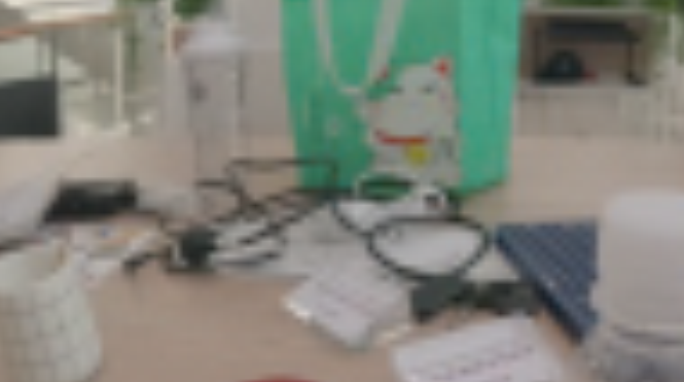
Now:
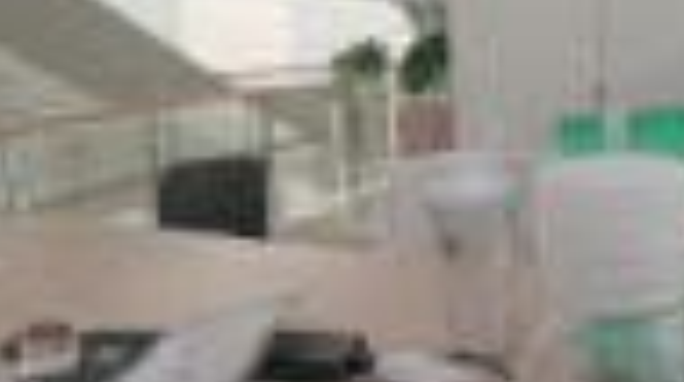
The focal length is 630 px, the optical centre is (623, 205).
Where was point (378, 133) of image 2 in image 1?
[154, 58]
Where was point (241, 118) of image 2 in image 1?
[32, 53]
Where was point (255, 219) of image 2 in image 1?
[47, 133]
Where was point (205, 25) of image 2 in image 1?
out of view
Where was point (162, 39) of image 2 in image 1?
out of view
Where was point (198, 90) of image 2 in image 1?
out of view
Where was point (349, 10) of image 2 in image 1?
out of view
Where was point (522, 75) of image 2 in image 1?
out of view
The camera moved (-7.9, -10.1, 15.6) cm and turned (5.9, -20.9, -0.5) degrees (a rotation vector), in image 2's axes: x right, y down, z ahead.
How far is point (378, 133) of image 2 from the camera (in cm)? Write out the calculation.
Match in image 1: (154, 58)
Lens distortion: too large to triangulate
Estimated depth ≈ 326.4 cm
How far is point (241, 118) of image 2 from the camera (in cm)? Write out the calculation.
Match in image 1: (32, 53)
Lens distortion: too large to triangulate
Estimated depth ≈ 415.2 cm
